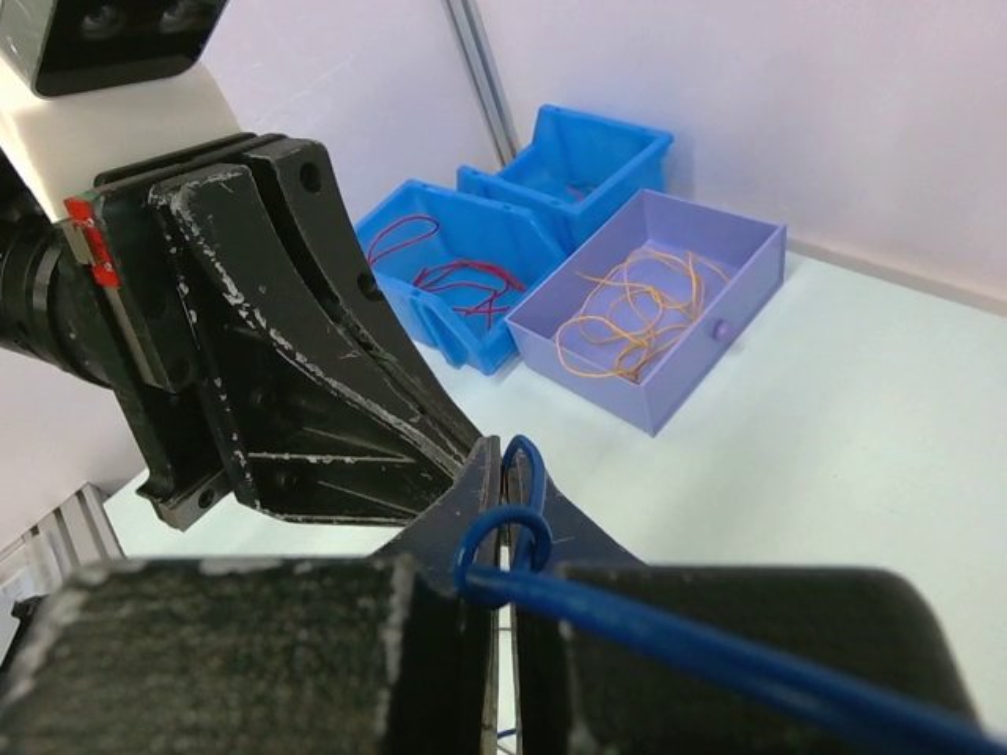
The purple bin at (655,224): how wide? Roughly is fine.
roughly 9 inches
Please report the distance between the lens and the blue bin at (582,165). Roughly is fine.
roughly 31 inches
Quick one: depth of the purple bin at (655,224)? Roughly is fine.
roughly 27 inches
